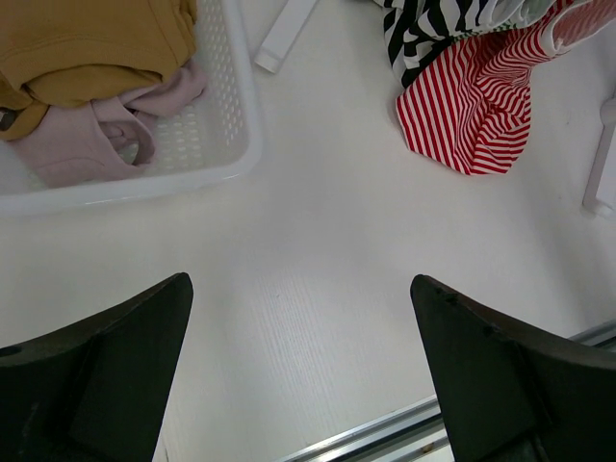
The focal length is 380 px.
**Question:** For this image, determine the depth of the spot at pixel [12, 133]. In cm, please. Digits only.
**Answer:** 32.7

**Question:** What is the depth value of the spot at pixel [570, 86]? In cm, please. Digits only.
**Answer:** 57.6

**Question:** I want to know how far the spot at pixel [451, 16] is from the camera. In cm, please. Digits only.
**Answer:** 35.7

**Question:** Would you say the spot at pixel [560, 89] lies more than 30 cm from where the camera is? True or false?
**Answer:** true

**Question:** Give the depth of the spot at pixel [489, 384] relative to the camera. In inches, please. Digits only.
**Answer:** 3.5

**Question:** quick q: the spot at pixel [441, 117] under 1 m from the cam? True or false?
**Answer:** true

